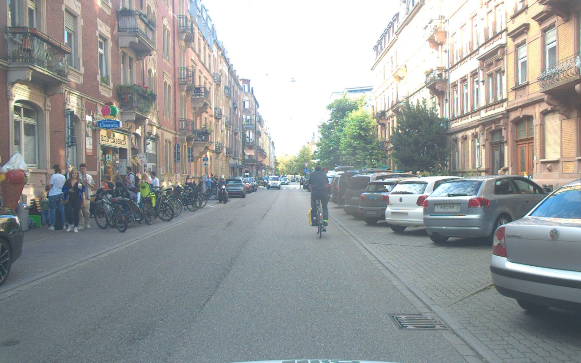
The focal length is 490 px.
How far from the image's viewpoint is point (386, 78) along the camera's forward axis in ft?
198

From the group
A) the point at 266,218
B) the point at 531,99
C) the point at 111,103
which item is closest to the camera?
the point at 266,218

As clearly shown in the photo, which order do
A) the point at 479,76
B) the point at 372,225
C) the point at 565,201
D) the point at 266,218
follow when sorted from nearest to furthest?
1. the point at 565,201
2. the point at 372,225
3. the point at 266,218
4. the point at 479,76

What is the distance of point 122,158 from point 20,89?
9733mm

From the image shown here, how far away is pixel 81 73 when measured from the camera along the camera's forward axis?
1870cm

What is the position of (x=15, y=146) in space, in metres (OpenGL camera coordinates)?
(-8.14, 0.89, -14.22)

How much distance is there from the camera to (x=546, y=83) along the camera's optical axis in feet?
68.4

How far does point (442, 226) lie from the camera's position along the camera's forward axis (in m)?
10.4

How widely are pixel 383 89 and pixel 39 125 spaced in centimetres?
4938

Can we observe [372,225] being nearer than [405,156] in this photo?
Yes

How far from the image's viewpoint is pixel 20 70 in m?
13.9

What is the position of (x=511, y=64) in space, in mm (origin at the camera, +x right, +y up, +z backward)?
(11643, 5852, -26353)

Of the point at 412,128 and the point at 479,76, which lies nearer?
the point at 479,76

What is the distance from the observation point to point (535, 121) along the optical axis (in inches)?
938

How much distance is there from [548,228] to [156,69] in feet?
91.4

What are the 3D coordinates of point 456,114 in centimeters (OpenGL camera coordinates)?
(1185, 451, -3586)

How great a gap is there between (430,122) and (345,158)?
3269cm

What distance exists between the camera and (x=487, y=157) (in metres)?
29.7

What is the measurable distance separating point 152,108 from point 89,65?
8744 mm

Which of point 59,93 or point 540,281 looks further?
point 59,93

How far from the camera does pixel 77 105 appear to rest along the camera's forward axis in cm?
1844

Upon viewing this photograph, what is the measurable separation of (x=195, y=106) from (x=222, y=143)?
18.8 meters

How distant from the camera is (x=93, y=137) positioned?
20.0 meters
